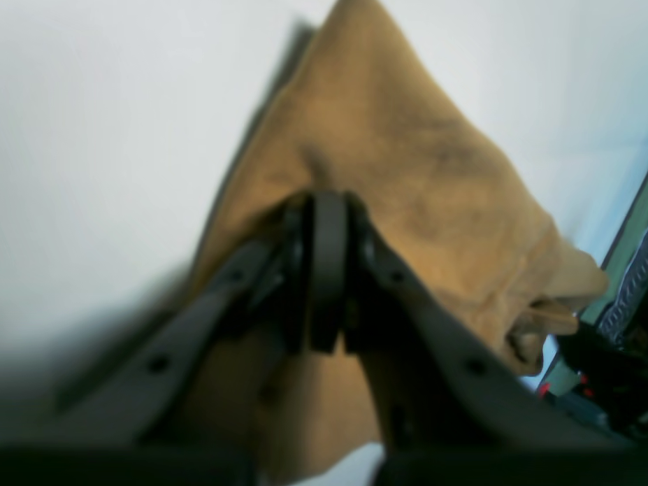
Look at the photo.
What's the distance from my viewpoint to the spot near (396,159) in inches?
4.9 inches
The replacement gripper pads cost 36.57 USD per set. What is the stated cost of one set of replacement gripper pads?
36.57 USD
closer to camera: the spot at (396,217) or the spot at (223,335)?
The spot at (223,335)
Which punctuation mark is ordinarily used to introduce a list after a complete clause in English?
A colon is ordinarily used to introduce a list after a complete clause.
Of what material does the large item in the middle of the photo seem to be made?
It seems to be made of soft fabric.
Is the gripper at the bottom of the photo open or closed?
The gripper appears to be closed, or very nearly so, with its fingers meeting near the centre of the view.
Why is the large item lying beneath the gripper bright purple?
The large item beneath the gripper is not purple; it is a tan or brownish-orange colour.
